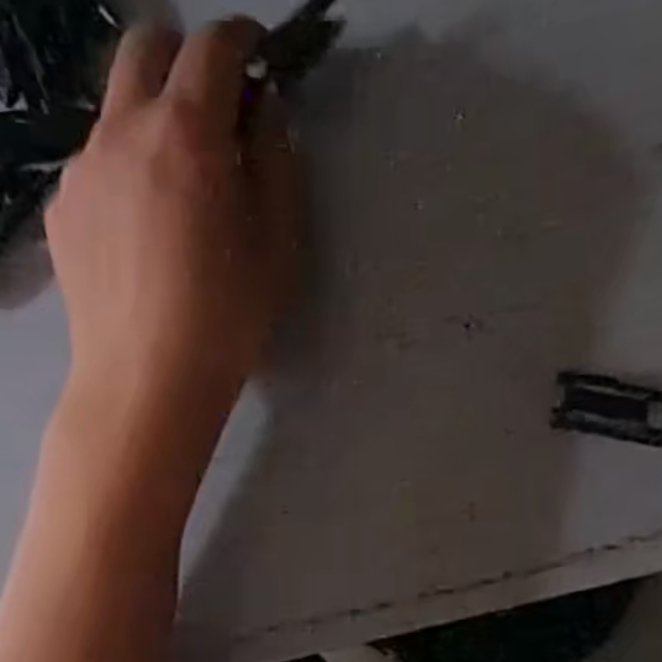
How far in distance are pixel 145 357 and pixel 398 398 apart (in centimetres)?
9.4

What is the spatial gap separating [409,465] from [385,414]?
20 mm

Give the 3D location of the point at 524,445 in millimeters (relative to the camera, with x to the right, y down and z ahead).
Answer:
(66, 39, 298)

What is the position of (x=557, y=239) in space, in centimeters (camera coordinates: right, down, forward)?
(7.9, -3.1, 30.8)

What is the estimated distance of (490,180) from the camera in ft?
1.031

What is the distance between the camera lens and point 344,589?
0.979 feet

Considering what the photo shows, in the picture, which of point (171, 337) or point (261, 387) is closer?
point (171, 337)

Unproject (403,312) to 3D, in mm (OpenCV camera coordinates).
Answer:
(25, -6, 310)

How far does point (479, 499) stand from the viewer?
30.0cm

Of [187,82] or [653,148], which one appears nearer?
[187,82]

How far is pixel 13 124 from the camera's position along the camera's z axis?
328 mm

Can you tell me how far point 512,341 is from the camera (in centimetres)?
30.3

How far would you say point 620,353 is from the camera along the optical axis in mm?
295

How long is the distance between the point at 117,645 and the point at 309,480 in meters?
0.085

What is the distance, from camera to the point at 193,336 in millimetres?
261

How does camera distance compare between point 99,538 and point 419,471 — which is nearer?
point 99,538

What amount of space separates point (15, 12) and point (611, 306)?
239mm

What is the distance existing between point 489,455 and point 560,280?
6.5cm

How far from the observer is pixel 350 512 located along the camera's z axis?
0.304m

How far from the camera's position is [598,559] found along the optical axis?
0.944 feet
